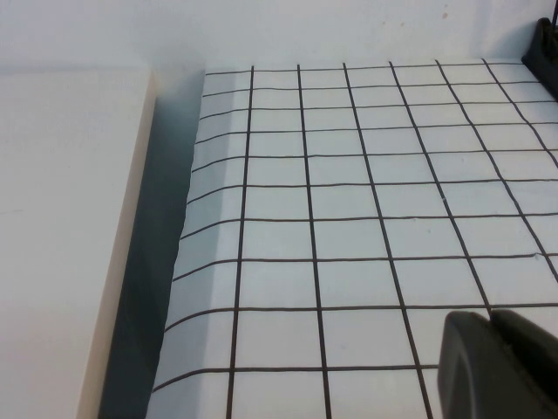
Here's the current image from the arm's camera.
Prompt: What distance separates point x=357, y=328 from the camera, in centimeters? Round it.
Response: 34 centimeters

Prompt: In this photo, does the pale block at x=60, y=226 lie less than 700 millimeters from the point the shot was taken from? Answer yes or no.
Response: yes

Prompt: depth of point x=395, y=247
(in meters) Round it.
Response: 0.39 meters

